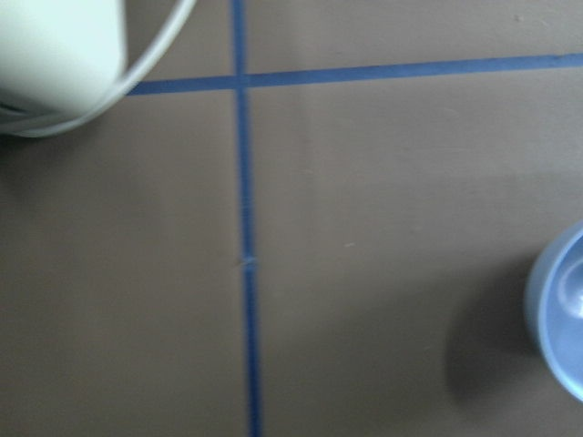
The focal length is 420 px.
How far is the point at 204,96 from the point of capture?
307mm

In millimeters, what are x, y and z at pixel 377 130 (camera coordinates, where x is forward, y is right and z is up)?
(308, 62, 66)

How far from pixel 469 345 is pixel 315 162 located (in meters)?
0.178

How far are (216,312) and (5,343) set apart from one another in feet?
0.519

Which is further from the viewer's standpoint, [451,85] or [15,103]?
[451,85]

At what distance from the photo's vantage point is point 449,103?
0.307 meters

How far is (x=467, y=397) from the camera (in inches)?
12.46

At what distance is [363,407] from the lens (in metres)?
0.317

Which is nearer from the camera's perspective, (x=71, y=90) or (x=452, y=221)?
(x=71, y=90)

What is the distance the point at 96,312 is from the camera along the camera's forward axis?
1.025 ft

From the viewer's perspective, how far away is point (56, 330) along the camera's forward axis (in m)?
0.313

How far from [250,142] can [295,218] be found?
0.210 ft

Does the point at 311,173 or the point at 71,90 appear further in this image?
the point at 311,173

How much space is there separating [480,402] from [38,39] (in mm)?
362

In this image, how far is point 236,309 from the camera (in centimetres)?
31.3

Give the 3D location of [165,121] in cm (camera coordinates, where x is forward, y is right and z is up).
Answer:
(30.7, -9.2, 7.2)

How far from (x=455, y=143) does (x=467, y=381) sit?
6.99 inches

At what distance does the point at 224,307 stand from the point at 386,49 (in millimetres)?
222

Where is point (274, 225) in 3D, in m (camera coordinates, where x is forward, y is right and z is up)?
(0.311, -0.013, -0.003)

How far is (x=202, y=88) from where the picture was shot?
1.007 feet

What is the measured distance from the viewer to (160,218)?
1.017 ft
